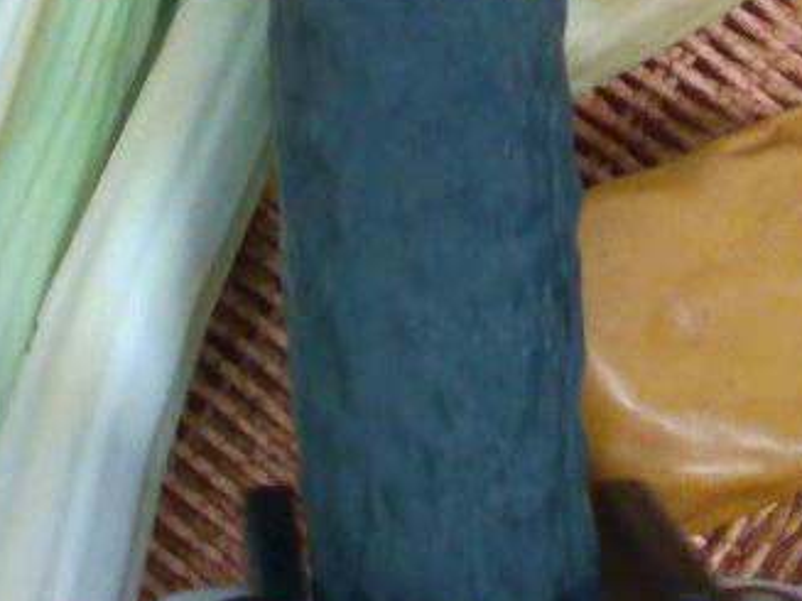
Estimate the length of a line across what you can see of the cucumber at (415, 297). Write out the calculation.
Real span: about 3.4 cm
Edges: (288, 307), (577, 286)
Apparent span = sqrt((577 - 288)^2 + (307 - 286)^2) = 290 px
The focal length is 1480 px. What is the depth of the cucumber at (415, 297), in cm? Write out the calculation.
Distance = focal length * real span / apparent span = 1480 * 3.4 / 290 = 17.4 cm
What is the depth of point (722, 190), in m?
0.213
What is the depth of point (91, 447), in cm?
20.6
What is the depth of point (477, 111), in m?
0.173
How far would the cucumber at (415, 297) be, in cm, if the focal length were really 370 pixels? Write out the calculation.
Distance = focal length * real span / apparent span = 370 * 3.4 / 290 = 4.3 cm
